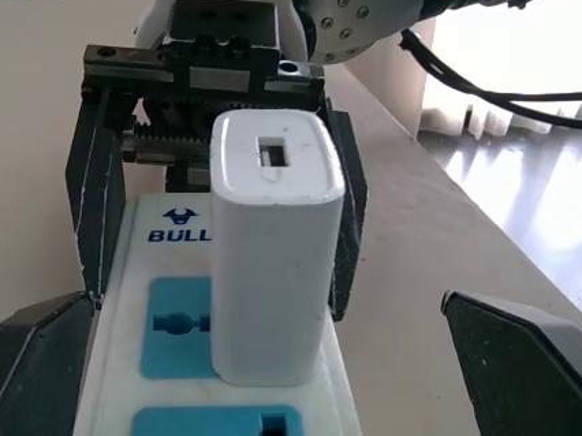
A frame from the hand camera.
viewer distance to the rounded white block:
0.101 m
the rounded white block est. width:
0.023 m
the rounded white block size along longest axis:
0.060 m
